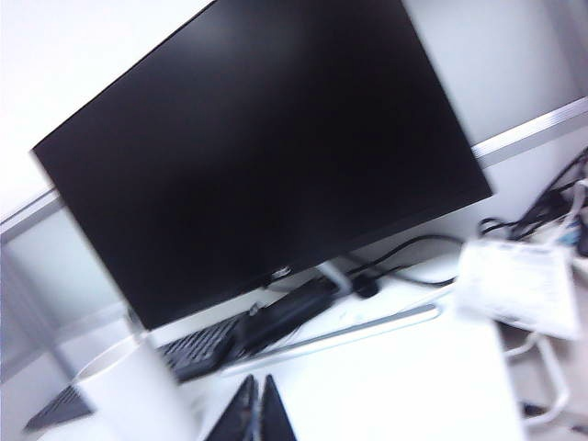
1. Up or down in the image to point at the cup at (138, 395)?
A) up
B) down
B
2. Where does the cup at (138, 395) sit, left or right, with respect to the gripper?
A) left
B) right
A
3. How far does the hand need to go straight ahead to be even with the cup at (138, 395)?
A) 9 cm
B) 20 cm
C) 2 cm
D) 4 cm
B
